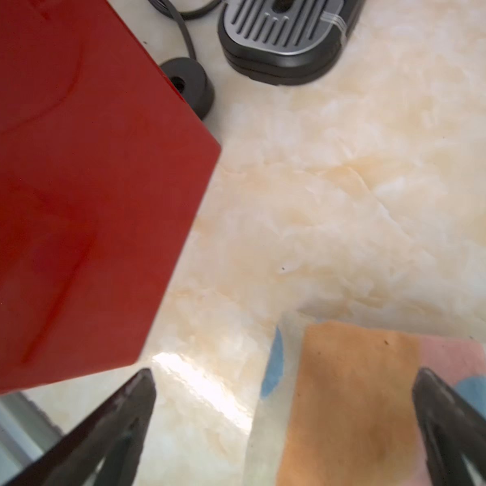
To tow the red machine at (61,154) toward the nearer side edge of the picture, do you pull it left? Answer: yes
To lose sight of the cloth at (334,426) as quickly as possible by panning, which way should the camera go, right or left? Answer: left
If only the right half of the picture were blacked out, would the cloth at (334,426) be mostly blacked out too? Answer: yes
